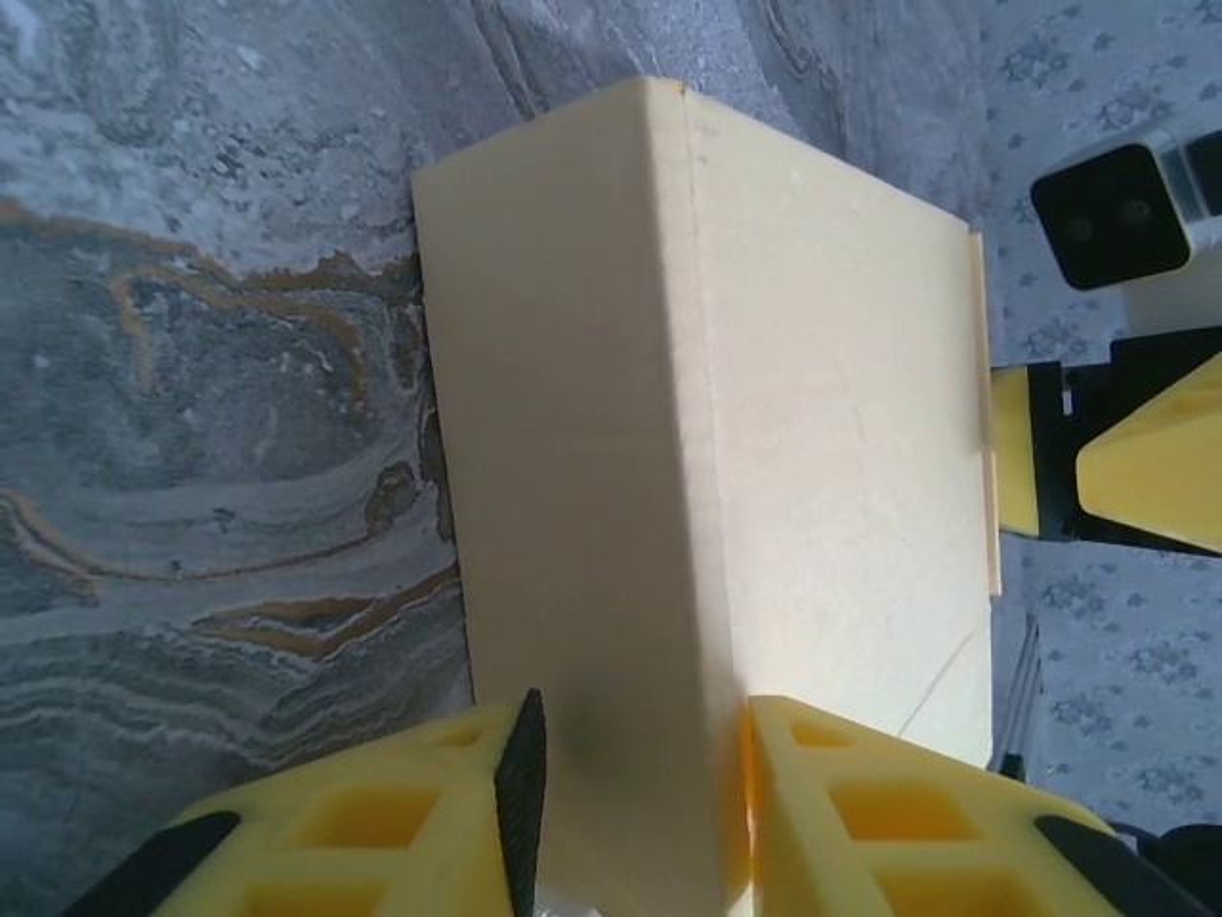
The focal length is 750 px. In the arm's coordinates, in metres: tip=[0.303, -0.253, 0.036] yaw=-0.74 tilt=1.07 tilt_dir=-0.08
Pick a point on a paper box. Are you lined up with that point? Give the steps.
Paper box: at (764, 383)
Going straight down, the gripper lands at: (630, 741)
Offset right in the image ≈ 0.006 m
Offset up in the image ≈ 0.045 m
Image right, in the arm's axes = (cos(yaw), sin(yaw)) = (cos(-0.74), sin(-0.74)) = (0.738, -0.674)
Image up, in the arm's axes = (-sin(yaw), cos(yaw)) = (0.674, 0.738)
Move = offset right × image right + offset up × image up = 0.006 × (0.738, -0.674) + 0.045 × (0.674, 0.738) = (0.035, 0.029) m
Goal = tip + move = (0.303, -0.253) + (0.035, 0.029) = (0.338, -0.224) m
Distance to move = √(0.035² + 0.029²) = 0.045 m
Lined up (within 0.02 m)? 0.045 ≥ 0.02, so no
